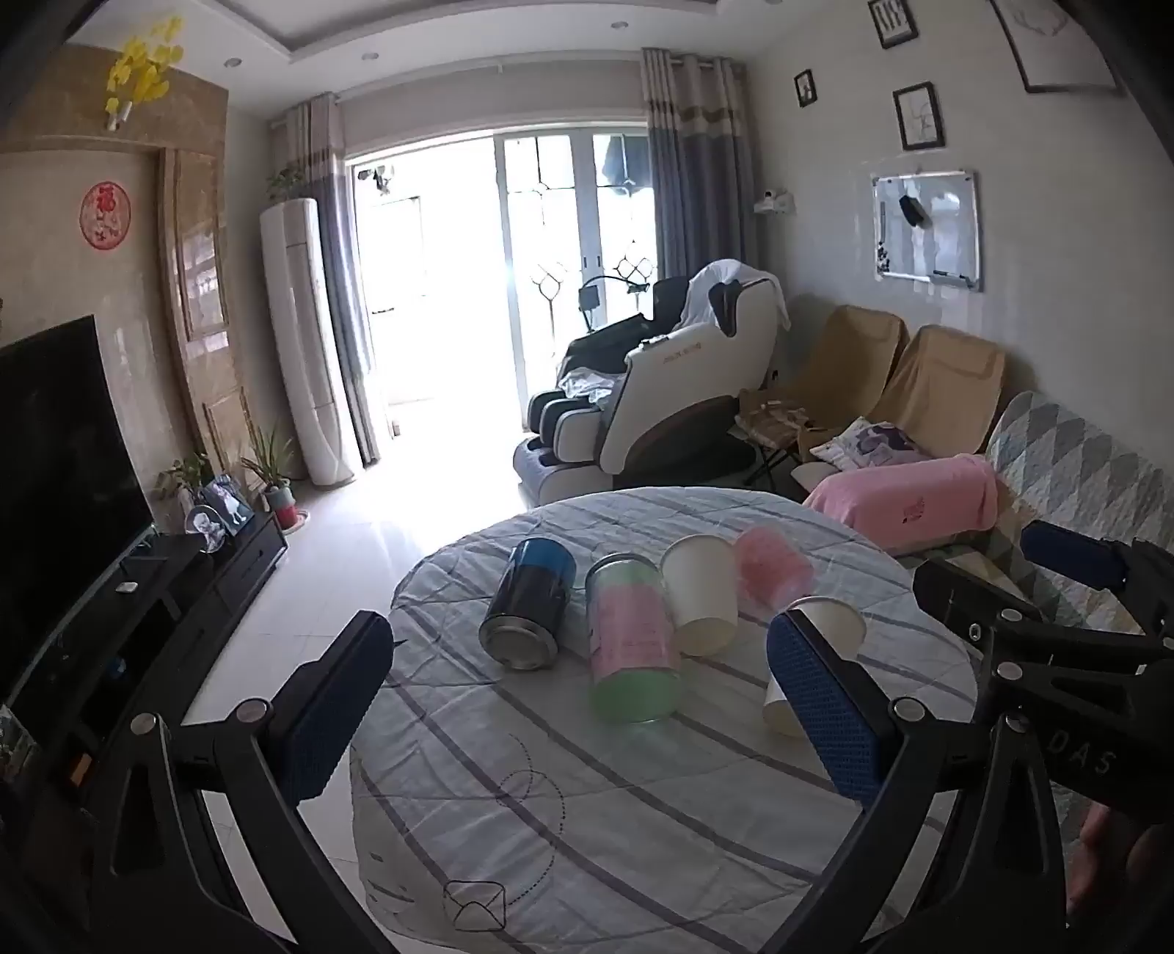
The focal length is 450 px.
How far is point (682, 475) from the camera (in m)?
2.021
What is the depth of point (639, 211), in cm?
250.6
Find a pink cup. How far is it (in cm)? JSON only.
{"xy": [776, 574], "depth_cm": 37.1}
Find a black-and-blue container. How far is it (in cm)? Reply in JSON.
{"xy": [523, 617], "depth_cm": 32.4}
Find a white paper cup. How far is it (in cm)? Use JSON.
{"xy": [698, 571], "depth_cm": 35.7}
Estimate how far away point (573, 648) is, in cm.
36.3
